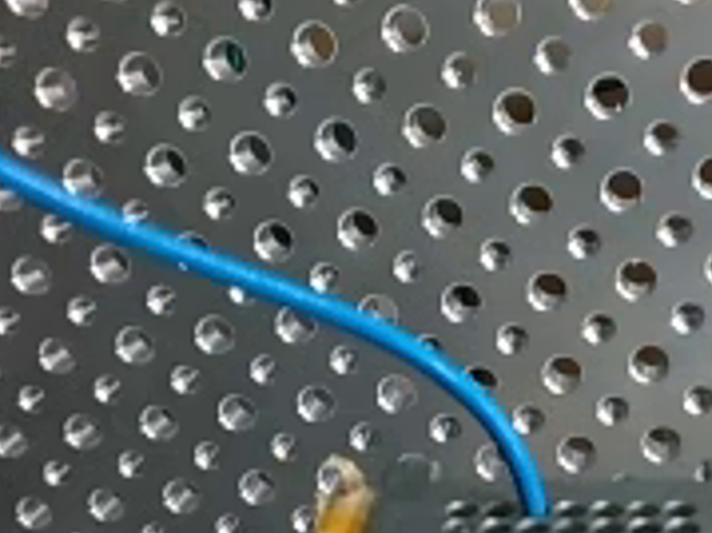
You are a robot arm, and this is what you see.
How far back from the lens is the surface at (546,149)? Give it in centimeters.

25.6 cm, roughly.

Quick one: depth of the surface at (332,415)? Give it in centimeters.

The surface at (332,415) sits about 28.8 cm away.

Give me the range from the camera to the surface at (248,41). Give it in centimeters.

Roughly 26.8 cm.

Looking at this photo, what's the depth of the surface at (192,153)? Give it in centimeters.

27.9 cm, roughly.

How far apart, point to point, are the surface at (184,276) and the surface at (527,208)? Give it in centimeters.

8.1 cm

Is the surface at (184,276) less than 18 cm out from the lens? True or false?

False

